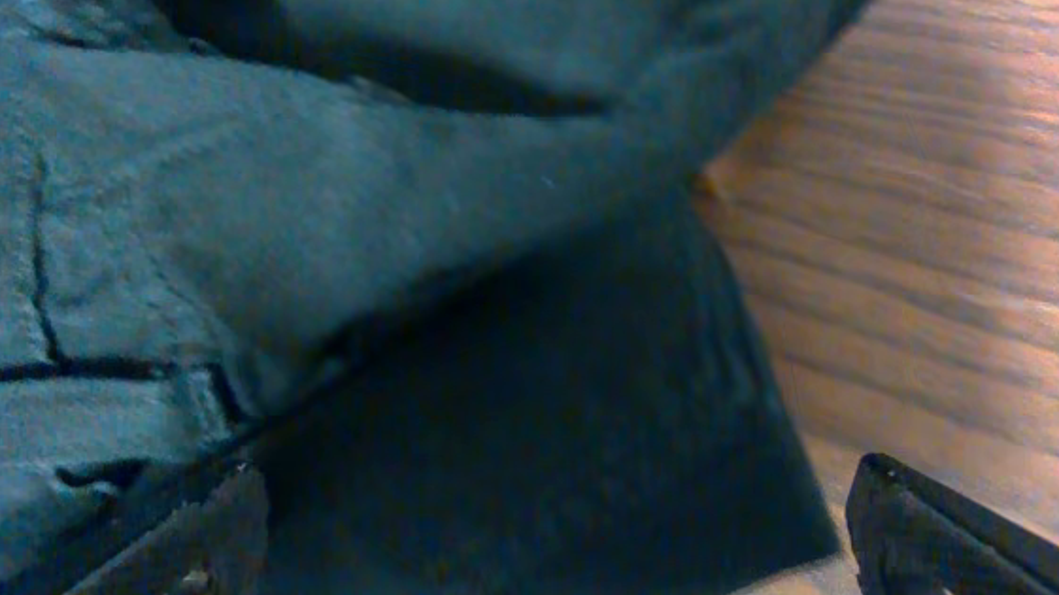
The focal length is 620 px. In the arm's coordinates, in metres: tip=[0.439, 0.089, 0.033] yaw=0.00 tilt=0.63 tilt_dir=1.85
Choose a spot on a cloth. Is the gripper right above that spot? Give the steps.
Cloth: at (567, 61)
Spot straight below the gripper: (572, 457)
Offset right in the image ≈ -0.002 m
Offset up in the image ≈ 0.092 m
Image right, in the arm's axes = (cos(yaw), sin(yaw)) = (cos(0.00), sin(0.00)) = (1.000, 0.000)
Image up, in the arm's axes = (-sin(yaw), cos(yaw)) = (0.000, 1.000)
Move = offset right × image right + offset up × image up = -0.002 × (1.000, 0.000) + 0.092 × (0.000, 1.000) = (-0.002, 0.092) m
Target = tip + move = (0.439, 0.089) + (-0.002, 0.092) = (0.437, 0.181) m
Length of the move = √((-0.002)² + 0.092²) = 0.092 m
Lined up (within 0.02 m)? 0.092 ≥ 0.02, so no
